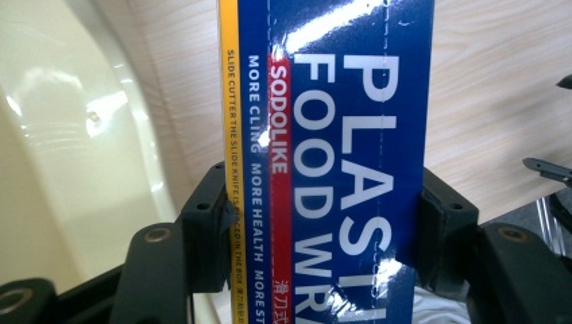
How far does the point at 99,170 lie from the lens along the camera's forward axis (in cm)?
30.1

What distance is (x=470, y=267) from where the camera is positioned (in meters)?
0.073

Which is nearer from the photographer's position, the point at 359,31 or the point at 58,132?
the point at 359,31

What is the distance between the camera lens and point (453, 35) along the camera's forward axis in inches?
13.91

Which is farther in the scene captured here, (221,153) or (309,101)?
(221,153)

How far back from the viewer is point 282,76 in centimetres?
7.4

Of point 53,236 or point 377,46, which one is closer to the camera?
point 377,46

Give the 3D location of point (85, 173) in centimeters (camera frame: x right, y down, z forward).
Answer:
(-20.6, 1.1, 29.9)

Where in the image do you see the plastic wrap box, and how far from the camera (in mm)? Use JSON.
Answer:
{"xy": [337, 155], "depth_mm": 79}

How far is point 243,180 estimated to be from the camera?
0.257ft

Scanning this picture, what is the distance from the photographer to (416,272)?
89 mm

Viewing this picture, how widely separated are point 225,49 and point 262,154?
28 mm

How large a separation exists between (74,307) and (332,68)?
0.079 m

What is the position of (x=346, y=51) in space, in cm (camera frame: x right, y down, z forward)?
(1.5, -2.8, 7.5)

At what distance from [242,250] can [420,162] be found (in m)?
0.055

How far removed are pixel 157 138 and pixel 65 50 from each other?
0.627 feet

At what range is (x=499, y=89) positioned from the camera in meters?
0.378

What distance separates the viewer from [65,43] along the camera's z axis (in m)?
0.277
